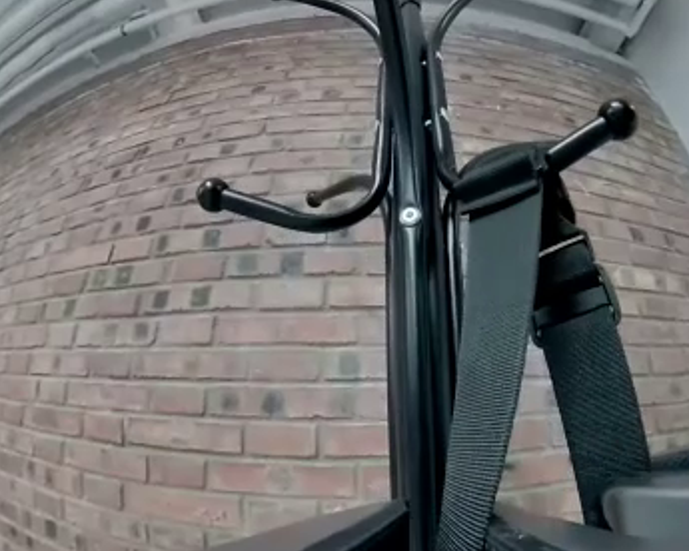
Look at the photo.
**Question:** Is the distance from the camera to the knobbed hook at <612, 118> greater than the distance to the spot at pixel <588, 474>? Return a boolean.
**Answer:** true

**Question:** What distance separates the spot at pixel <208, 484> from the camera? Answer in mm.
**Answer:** 397 mm

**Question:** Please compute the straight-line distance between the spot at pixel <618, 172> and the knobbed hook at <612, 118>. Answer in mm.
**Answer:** 733 mm

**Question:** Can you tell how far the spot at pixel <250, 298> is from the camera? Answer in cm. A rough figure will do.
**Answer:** 52 cm

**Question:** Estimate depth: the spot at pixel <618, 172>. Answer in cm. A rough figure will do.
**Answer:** 57 cm

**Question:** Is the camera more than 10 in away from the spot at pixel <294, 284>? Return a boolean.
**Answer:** true

